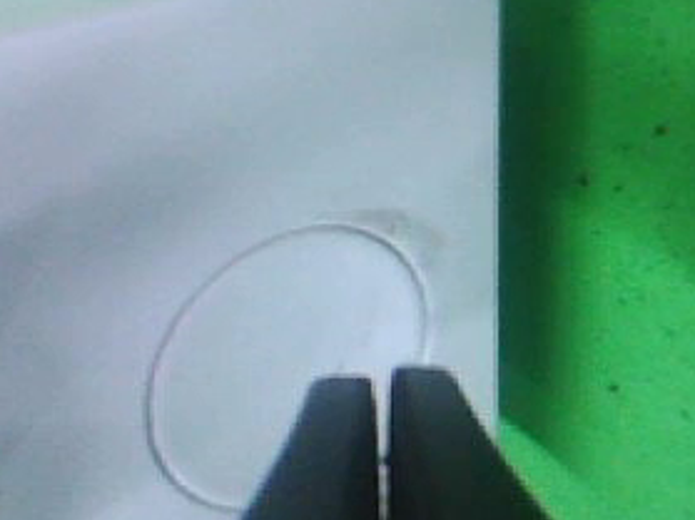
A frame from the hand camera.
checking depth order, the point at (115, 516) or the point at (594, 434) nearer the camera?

the point at (115, 516)

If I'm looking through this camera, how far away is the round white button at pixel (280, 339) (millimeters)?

roughly 132mm

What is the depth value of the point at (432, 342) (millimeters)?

roughly 142mm

